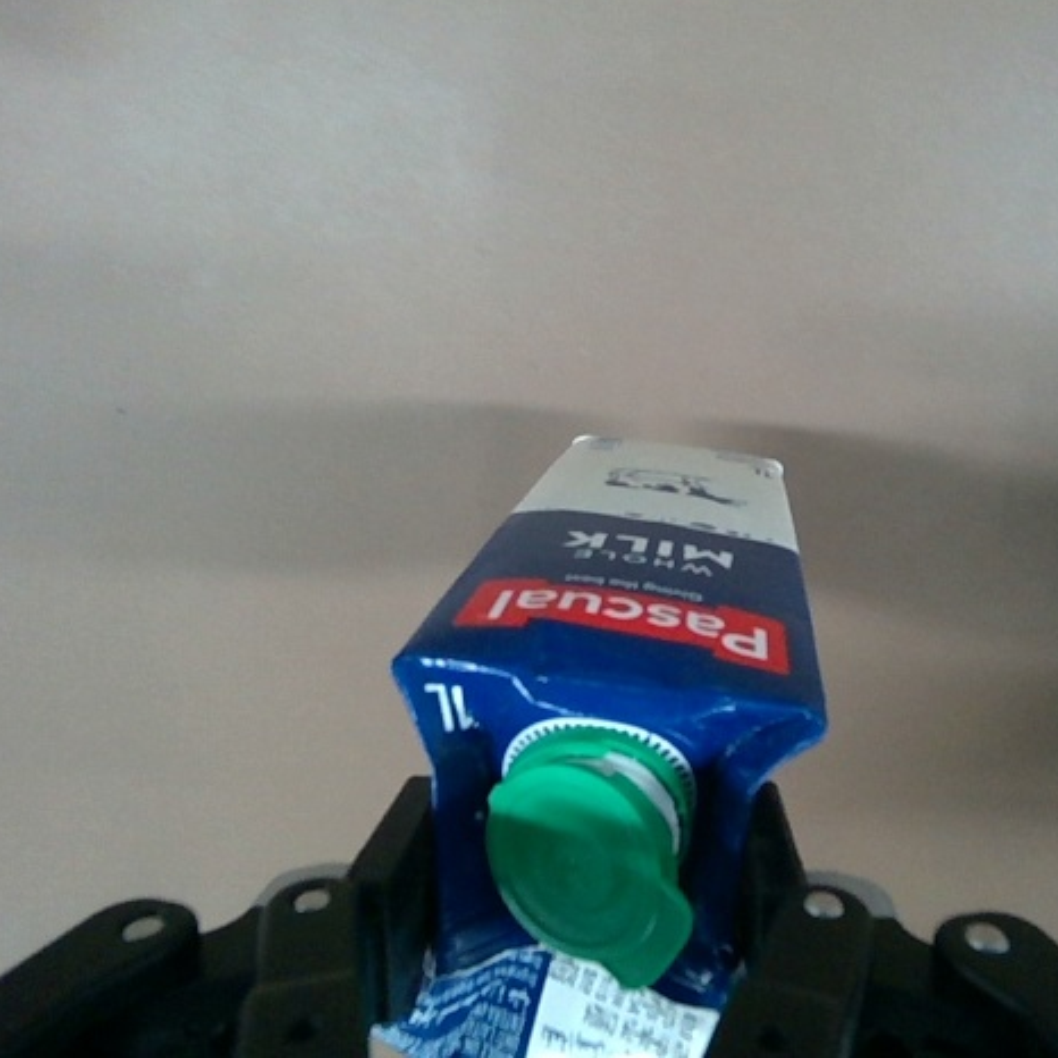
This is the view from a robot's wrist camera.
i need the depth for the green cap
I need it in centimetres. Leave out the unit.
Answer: 12.6
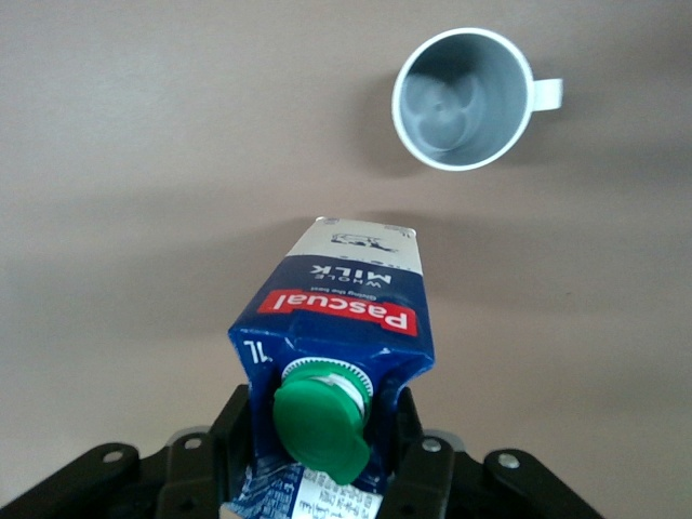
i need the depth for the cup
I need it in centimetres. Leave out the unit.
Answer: 33.5
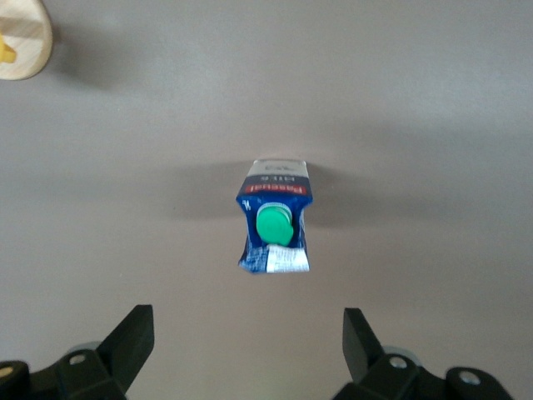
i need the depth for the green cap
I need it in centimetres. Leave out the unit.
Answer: 28.3
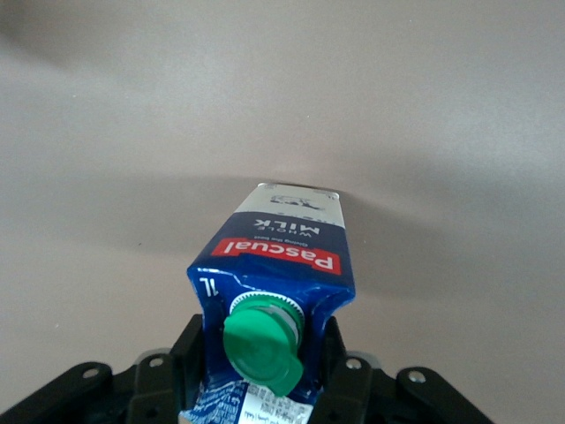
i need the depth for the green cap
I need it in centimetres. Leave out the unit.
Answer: 12.6
